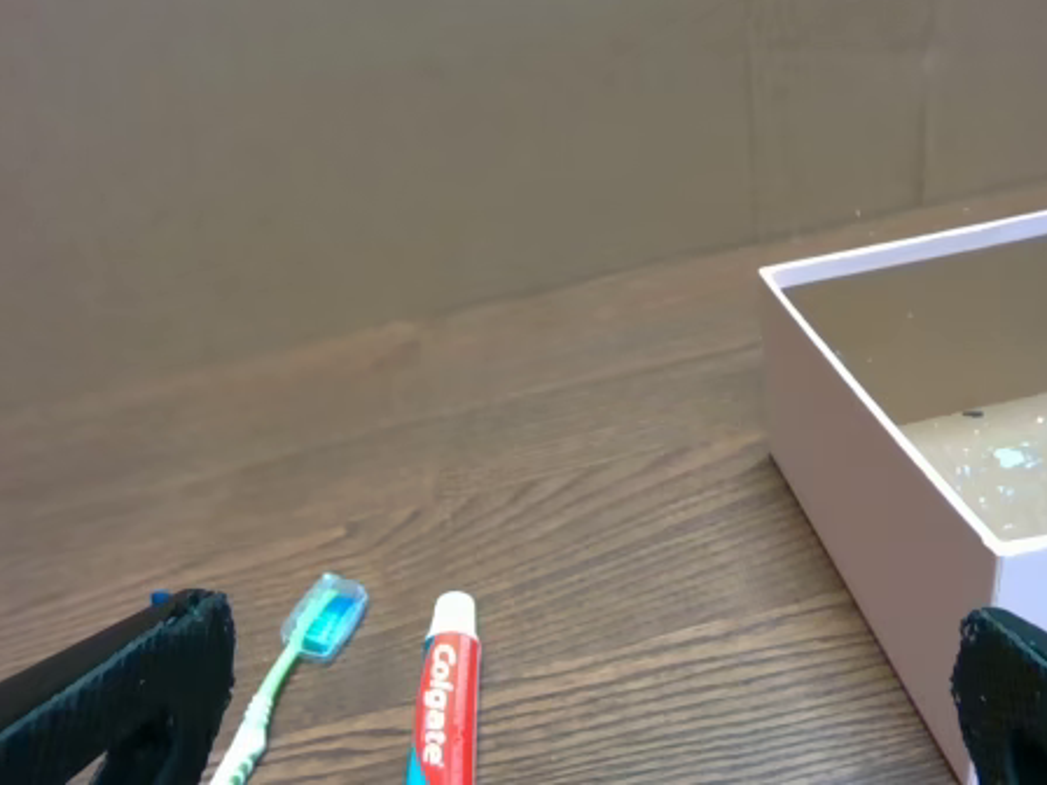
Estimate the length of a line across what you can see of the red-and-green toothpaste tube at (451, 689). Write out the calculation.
Real span ≈ 2.0 cm
Edge pixels: (422, 687), (478, 692)
Apparent span = √((478 - 422)² + (692 - 687)²) = 56 px
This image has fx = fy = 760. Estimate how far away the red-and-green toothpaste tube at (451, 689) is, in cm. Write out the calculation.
Distance = focal length · real span / apparent span = 760 · 2.0 / 56 = 27.1 cm
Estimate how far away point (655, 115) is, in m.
0.567
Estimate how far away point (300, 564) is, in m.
0.377
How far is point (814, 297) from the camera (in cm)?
34.1
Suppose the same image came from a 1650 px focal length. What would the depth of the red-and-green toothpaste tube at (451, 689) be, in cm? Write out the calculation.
Distance = focal length · real span / apparent span = 1650 · 2.0 / 56 = 58.9 cm
